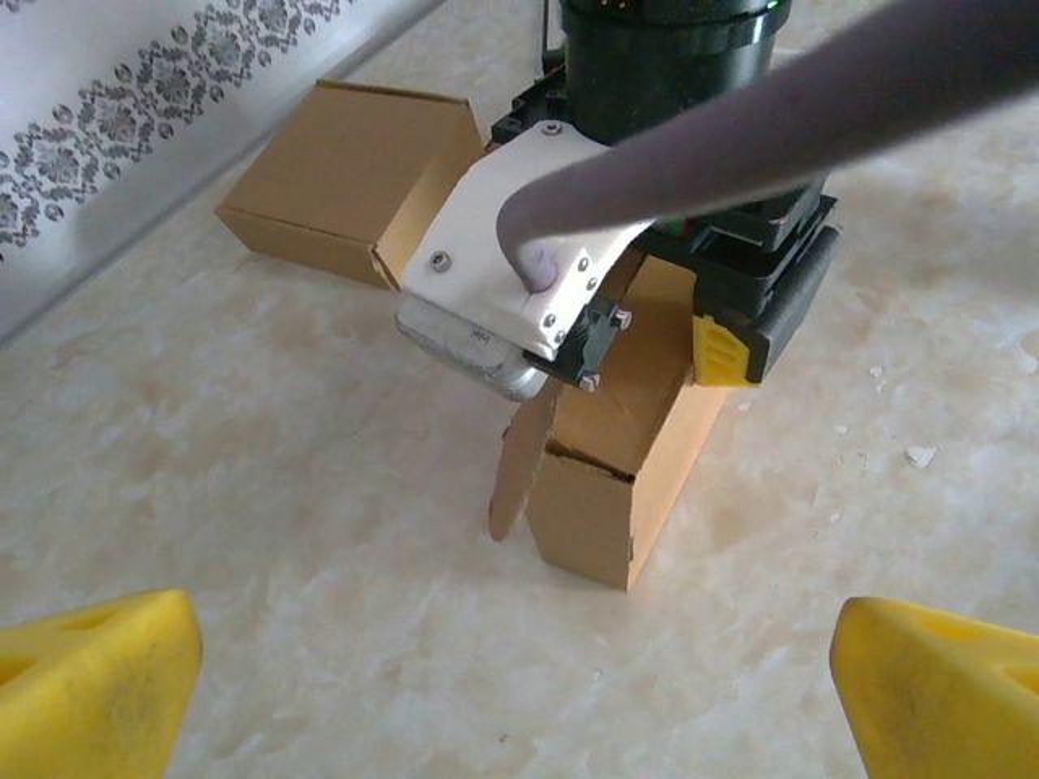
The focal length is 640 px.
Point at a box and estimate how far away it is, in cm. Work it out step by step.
Position in the image: (348, 185)
Edges: (298, 262), (407, 91)
Size in the image = √((407 - 298)² + (262 - 91)²) = 203 px
Actual size ≈ 16.3 cm
Depth = focal length · actual size / size in the image = 640 · 16.3 / 203 = 51.4 cm
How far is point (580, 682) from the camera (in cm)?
32.5
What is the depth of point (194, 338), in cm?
49.5
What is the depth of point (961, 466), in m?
0.347
